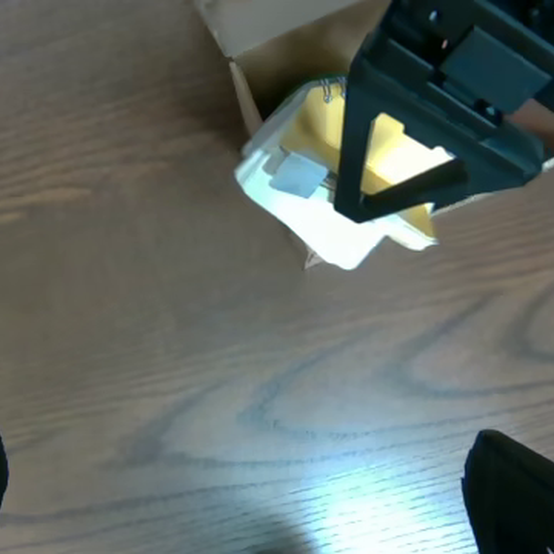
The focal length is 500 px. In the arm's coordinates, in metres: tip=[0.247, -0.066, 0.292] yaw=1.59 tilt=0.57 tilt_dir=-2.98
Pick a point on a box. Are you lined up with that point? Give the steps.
Box: pixel (287, 39)
Where the gripper would land: (263, 361)
Gap right in the image ≈ 0.017 m
Gap up in the image ≈ 0.212 m
Image right, in the arm's axes = (cos(yaw), sin(yaw)) = (cos(1.59), sin(1.59)) = (-0.019, 1.000)
Image up, in the arm's axes = (-sin(yaw), cos(yaw)) = (-1.000, -0.019)
Move = gap right * image right + gap up * image up = 0.017 * (-0.019, 1.000) + 0.212 * (-1.000, -0.019) = (-0.212, 0.013) m
Target = tip + move = (0.247, -0.066) + (-0.212, 0.013) = (0.035, -0.053) m
Distance to move = sqrt((-0.212)^2 + 0.013^2) = 0.212 m
Lined up (within 0.02 m)? 0.212 >= 0.02, so no
